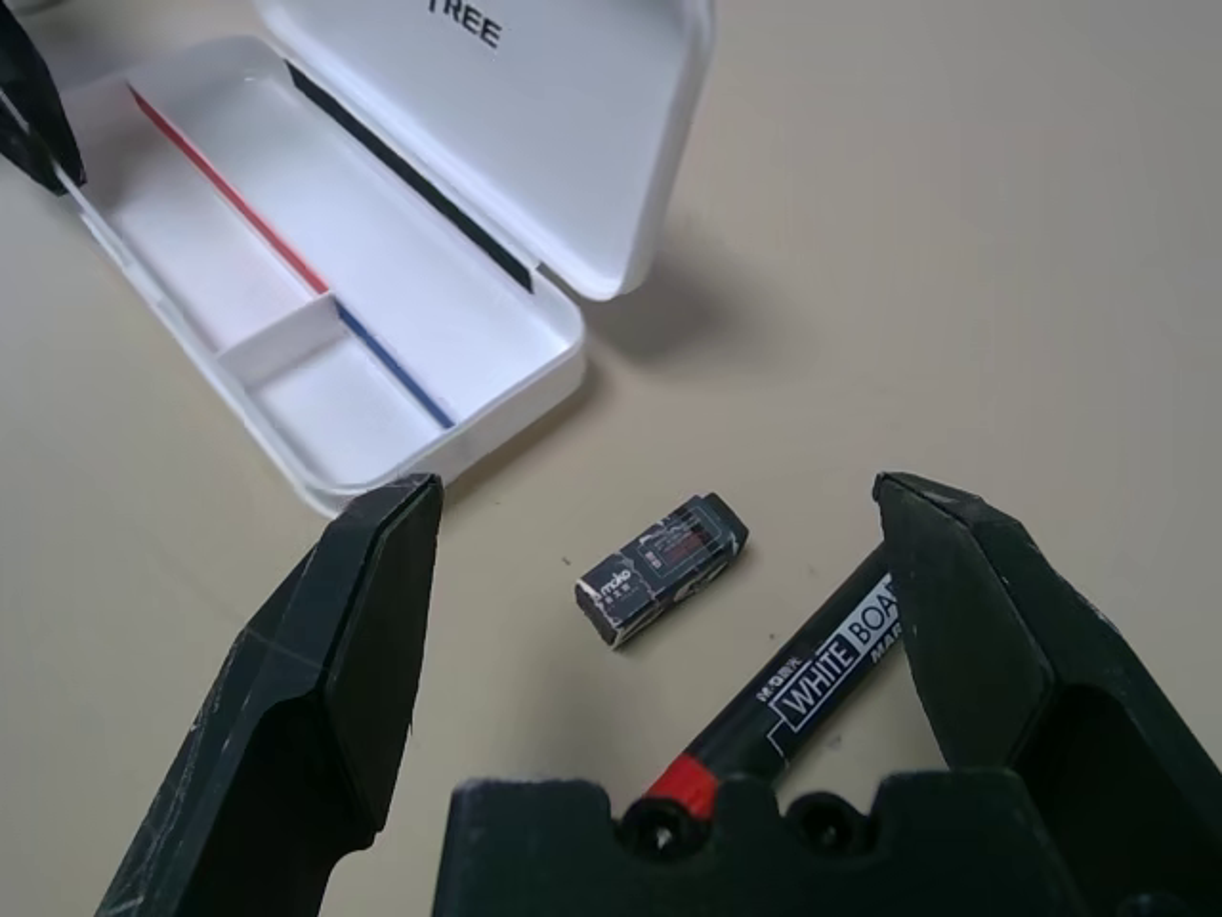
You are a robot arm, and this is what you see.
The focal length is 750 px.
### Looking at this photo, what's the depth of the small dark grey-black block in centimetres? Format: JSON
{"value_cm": 17.6}

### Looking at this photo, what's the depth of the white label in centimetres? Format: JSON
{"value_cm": 16.2}

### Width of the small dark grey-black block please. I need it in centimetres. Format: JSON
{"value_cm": 1.8}

